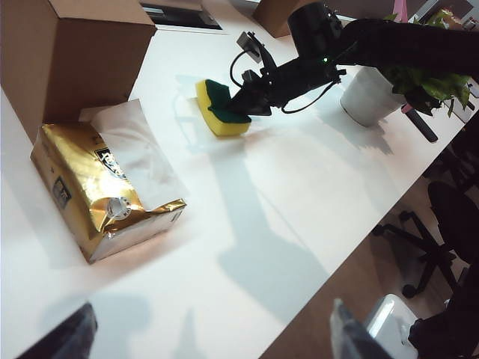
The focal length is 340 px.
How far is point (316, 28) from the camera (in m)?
0.49
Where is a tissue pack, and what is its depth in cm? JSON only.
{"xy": [95, 197], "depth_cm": 31.8}
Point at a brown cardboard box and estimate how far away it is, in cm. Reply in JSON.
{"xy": [73, 52], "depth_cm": 29.5}
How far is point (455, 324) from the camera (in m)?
0.46
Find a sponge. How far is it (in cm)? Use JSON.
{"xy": [213, 97], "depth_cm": 56.8}
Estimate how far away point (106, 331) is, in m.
0.31
